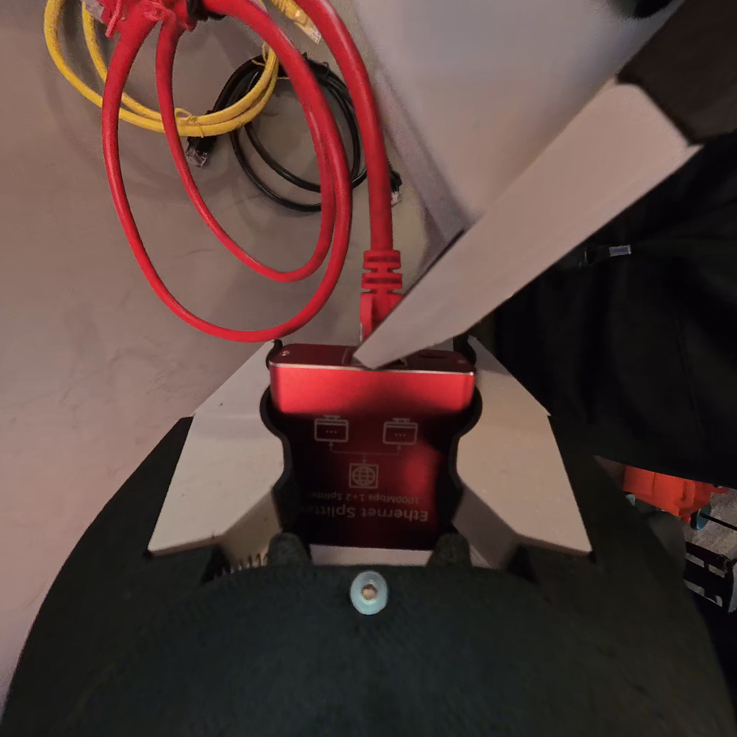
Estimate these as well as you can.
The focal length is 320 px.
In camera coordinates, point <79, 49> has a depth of 0.216 metres.
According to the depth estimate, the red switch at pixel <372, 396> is 0.089 metres from the camera.
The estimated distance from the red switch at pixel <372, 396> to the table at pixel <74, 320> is 0.261 metres.
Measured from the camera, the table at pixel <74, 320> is 0.233 metres away.
